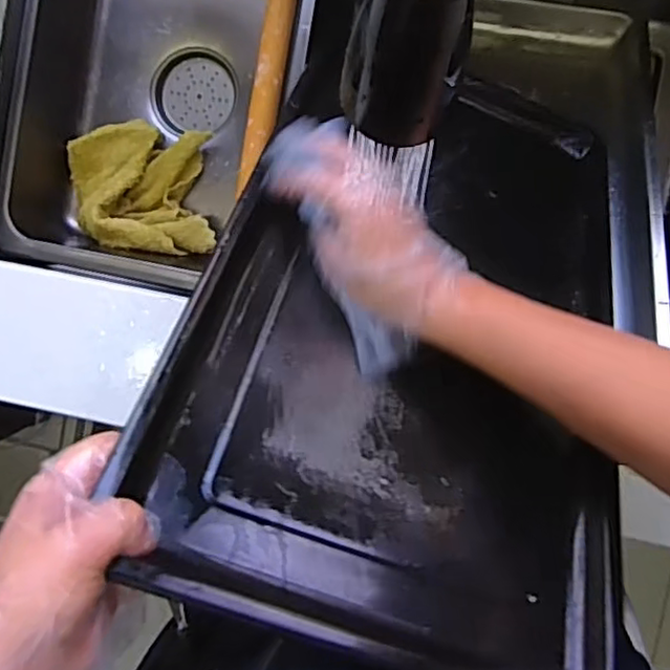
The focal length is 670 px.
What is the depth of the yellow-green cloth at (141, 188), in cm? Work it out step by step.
Edge pixels: (67, 162), (204, 162)
Real size ~ 12.7 cm
Size in the image = 204 - 67 = 137 px
Distance = focal length * real size / size in the image = 670 * 12.7 / 137 = 62.1 cm
